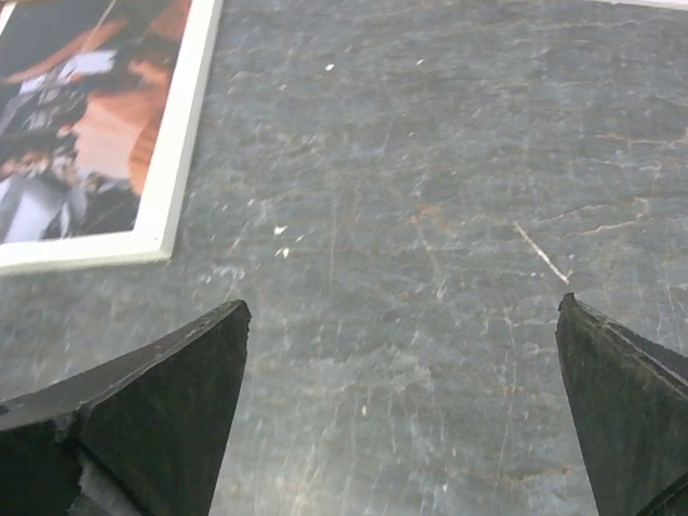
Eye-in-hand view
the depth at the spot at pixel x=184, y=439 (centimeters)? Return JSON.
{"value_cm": 11.0}
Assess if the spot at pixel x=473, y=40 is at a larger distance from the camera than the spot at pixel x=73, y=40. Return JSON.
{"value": false}
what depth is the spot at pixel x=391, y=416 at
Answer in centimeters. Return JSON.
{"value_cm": 39.9}
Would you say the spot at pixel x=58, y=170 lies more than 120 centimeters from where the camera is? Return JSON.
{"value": false}
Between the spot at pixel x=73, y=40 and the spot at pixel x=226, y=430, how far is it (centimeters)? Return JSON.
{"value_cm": 72.1}
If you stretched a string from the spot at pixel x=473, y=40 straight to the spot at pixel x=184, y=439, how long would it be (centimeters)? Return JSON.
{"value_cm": 54.3}
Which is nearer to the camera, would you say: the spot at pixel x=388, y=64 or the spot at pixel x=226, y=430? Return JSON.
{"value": "spot at pixel x=226, y=430"}
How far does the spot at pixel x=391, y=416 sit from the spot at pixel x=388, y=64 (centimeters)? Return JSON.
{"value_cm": 36.2}
